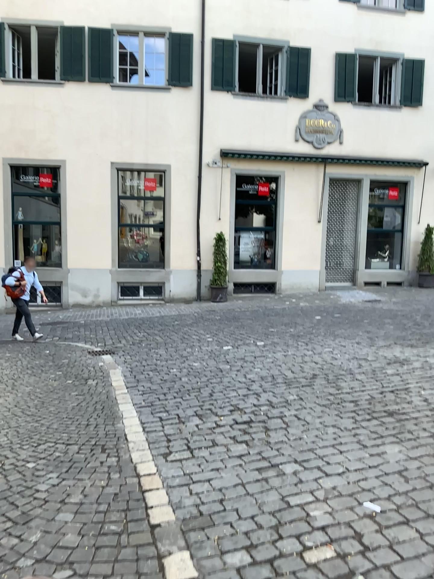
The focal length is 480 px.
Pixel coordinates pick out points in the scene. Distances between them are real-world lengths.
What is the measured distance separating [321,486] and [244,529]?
2.07 ft

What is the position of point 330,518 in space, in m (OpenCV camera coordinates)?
(0.59, 1.21, 2.53)

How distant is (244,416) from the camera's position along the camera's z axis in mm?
4195

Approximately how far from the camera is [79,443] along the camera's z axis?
3686 mm

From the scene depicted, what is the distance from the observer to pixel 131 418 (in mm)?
4258

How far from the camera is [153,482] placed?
3.01 m

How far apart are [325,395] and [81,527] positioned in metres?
2.80

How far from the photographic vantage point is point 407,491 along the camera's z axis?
2.76m

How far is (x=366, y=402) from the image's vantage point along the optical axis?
14.5ft

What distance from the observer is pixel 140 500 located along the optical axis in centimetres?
278

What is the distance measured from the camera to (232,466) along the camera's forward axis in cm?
321

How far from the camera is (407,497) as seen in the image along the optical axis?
2.69 meters

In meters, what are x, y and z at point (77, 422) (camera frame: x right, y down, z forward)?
(-1.21, 1.16, 4.14)

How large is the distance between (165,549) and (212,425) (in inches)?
68.1

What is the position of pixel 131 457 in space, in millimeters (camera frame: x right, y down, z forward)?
(-614, 1195, 3408)
